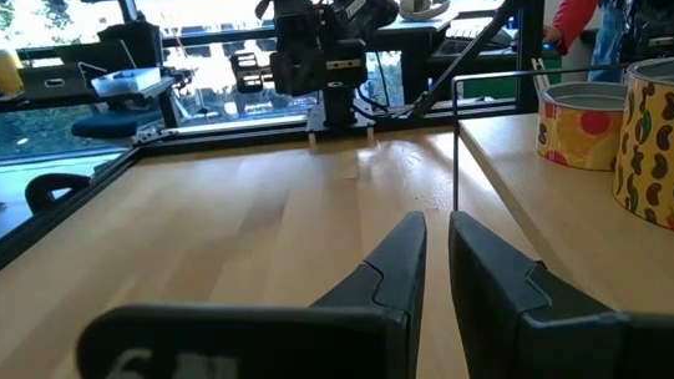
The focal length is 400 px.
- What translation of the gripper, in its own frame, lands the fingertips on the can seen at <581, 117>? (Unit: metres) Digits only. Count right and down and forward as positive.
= [0.087, -0.003, 0.112]
